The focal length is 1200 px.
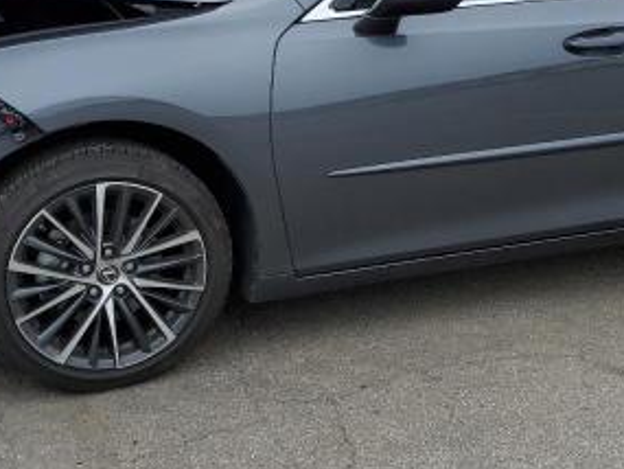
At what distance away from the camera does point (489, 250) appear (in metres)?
4.08

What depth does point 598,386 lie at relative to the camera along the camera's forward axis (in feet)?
12.1

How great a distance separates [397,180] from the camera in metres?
3.84

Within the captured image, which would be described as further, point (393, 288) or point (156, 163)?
point (393, 288)

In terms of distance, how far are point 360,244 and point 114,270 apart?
79 centimetres

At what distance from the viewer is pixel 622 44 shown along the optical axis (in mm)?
4080

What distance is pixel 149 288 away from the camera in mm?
3690

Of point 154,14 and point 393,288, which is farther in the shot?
point 393,288

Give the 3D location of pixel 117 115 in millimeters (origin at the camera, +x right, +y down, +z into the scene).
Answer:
(-560, -345, 3507)

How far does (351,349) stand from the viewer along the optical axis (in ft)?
13.2

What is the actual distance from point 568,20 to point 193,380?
172 cm

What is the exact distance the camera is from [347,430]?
343cm

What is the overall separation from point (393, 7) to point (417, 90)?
0.28 m

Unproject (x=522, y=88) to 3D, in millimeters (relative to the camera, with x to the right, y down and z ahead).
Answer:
(695, -482, 3936)

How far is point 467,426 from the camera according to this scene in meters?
3.44

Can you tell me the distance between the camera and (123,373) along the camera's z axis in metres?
3.69

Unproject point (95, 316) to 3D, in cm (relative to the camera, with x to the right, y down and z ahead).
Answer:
(-64, 24, 363)

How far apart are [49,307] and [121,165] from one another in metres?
0.47

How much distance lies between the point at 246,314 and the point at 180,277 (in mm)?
665

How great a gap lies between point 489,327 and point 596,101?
0.87 meters
